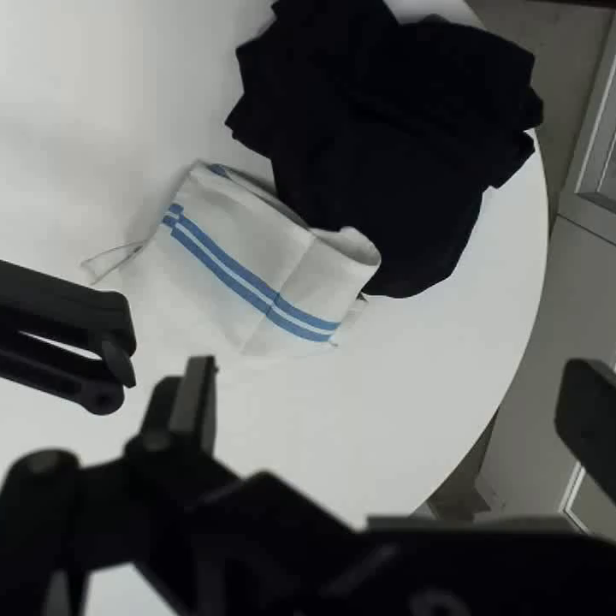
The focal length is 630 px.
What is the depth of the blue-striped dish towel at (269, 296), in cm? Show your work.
Real span ≈ 18.5 cm
Edges: (151, 238), (339, 330)
Span in the image = √((339 - 151)² + (330 - 238)²) = 209 px
Distance = focal length × real span / span in the image = 630 × 18.5 / 209 = 55.8 cm
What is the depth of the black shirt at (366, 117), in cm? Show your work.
Real span ≈ 25.1 cm
Edges: (251, 39), (483, 196)
Span in the image = √((483 - 251)² + (196 - 39)²) = 280 px
Distance = focal length × real span / span in the image = 630 × 25.1 / 280 = 56.5 cm
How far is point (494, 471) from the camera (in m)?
1.90
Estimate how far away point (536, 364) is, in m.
1.68
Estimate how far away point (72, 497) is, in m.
0.10
